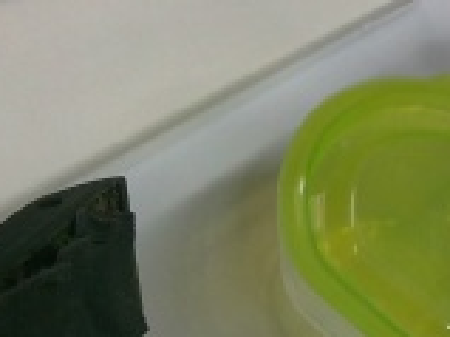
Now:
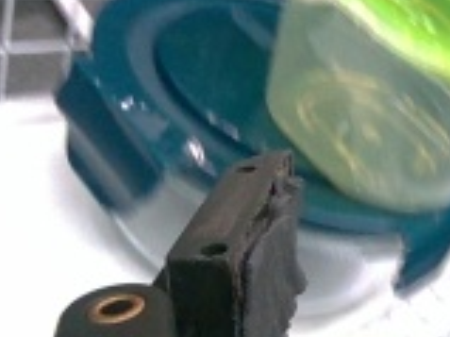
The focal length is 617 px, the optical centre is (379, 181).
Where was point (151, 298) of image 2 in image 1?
on the gripper
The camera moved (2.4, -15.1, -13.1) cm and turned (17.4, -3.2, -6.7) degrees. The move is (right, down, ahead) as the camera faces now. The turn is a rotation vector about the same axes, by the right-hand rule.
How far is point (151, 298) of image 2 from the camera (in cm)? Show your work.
In image 1: it moves with the camera, so can't triangulate
Depth ≈ 7.2 cm
